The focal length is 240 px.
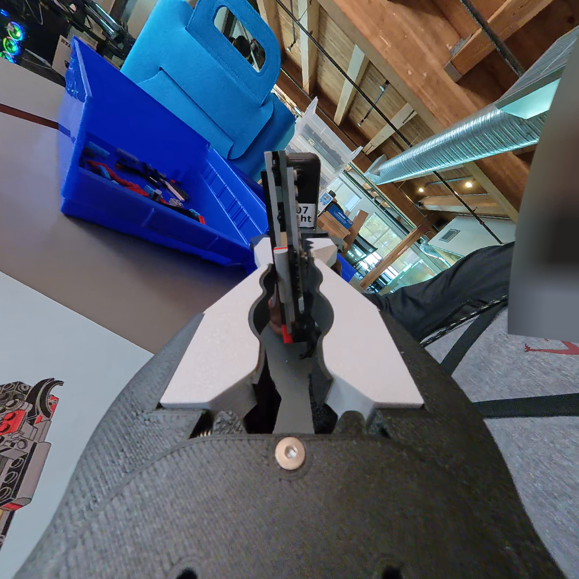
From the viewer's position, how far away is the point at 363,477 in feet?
0.15

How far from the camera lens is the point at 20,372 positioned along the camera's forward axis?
0.390ft

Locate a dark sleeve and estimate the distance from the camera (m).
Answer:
[439,290], 0.407 m

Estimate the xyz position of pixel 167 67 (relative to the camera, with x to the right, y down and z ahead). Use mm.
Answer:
(-237, -431, 472)

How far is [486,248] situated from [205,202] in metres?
0.48

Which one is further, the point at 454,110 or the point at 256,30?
the point at 454,110

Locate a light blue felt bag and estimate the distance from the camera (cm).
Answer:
[200, 75], 47.3 cm

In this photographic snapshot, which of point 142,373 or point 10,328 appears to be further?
point 10,328

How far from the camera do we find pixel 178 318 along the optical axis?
0.729 feet

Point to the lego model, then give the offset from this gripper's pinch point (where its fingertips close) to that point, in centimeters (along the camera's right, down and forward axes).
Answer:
[285,250], offset (-0.2, -0.5, -2.0)

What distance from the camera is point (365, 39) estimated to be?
116.25 inches

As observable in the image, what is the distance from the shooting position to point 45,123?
31.4cm

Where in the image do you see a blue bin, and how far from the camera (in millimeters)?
[131, 125], 399 millimeters

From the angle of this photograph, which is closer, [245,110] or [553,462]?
[553,462]

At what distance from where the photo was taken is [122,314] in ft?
0.60

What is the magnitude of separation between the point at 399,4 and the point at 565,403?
434.9 centimetres

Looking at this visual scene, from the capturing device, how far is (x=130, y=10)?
11.501 feet

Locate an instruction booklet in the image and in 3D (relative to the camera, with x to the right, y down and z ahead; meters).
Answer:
(46, 360), at (-0.130, 0.038, 0.130)

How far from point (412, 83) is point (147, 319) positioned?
163.14 inches

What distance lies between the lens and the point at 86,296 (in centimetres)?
17.5

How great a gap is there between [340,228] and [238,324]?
1.68 meters

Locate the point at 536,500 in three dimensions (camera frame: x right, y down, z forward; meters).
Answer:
(0.193, 0.165, 0.190)

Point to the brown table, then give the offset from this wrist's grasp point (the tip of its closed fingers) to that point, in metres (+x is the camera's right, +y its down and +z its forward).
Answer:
[93, 272], offset (-0.157, 0.003, 0.042)
